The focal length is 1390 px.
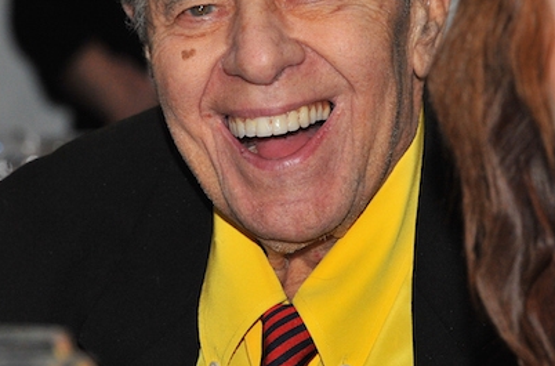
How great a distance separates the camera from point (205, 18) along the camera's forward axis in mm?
1728

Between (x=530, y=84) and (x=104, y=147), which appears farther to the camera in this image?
(x=104, y=147)

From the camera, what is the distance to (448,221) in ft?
5.67

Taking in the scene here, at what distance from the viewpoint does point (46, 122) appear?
4727 millimetres

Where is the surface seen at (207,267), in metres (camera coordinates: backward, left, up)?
(-1.84, 0.09, -0.11)

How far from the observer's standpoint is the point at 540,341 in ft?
4.44

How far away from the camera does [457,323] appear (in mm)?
1635

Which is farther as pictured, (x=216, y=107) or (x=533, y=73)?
(x=216, y=107)

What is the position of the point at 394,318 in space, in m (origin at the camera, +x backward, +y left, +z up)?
(-1.70, -0.14, -0.16)

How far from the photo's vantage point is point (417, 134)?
1.84 m

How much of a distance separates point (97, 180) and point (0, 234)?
15cm

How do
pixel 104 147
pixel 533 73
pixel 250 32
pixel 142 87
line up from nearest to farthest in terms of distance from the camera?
pixel 533 73 < pixel 250 32 < pixel 104 147 < pixel 142 87

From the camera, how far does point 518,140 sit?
1.32 m

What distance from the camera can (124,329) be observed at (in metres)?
1.76

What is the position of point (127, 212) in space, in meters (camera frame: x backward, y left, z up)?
(-1.90, 0.20, -0.04)

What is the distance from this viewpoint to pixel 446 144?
1.43m

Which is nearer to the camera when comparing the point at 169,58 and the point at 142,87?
the point at 169,58

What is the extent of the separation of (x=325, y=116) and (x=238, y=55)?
137mm

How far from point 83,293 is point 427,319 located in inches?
18.2

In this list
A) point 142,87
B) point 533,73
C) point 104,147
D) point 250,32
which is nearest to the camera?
point 533,73

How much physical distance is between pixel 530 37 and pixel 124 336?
774mm

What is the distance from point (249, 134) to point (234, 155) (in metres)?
0.04

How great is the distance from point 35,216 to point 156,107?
26 cm
